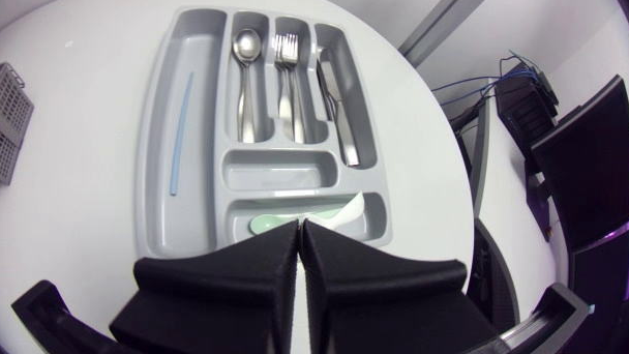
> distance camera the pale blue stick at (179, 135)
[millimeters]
The camera is 249mm from the pale blue stick at (179, 135).
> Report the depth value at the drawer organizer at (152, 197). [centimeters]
About 20.4cm from the camera.
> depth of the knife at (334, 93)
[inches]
The knife at (334, 93) sits about 13.9in away.
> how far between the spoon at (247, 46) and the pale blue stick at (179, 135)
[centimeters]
The distance is about 17.0cm.
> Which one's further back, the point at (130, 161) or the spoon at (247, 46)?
The farther one is the spoon at (247, 46).
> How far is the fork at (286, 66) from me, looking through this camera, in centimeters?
Close to 33.8cm.
